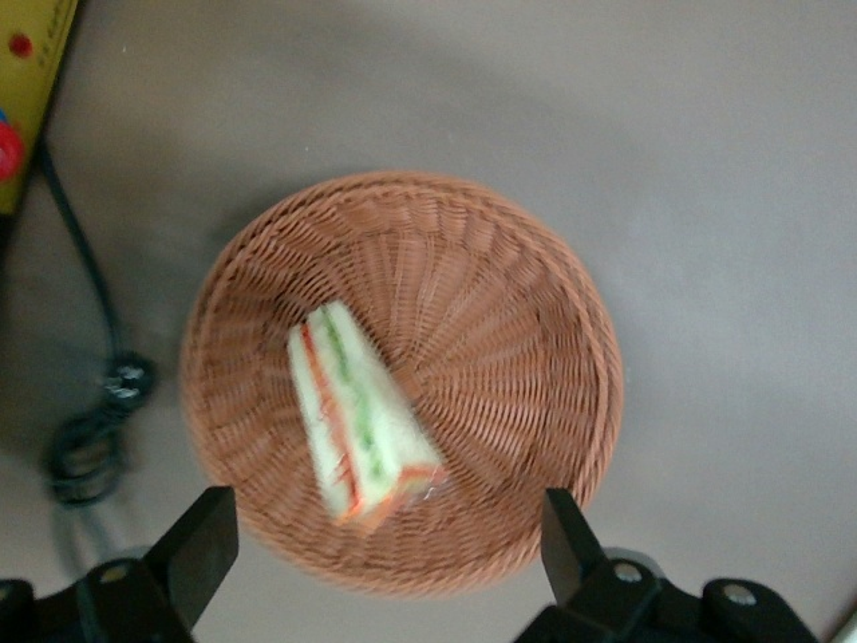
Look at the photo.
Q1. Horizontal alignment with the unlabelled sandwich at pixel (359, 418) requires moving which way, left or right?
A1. left

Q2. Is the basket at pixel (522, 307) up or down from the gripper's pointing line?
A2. up

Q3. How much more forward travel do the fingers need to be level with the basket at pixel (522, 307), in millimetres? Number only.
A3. 208

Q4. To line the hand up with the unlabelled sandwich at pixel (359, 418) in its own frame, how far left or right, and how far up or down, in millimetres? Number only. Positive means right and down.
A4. (-29, 23)

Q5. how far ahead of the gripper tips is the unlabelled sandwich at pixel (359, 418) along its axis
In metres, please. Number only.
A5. 0.14

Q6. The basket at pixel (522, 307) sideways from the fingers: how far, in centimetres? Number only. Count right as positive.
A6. 8

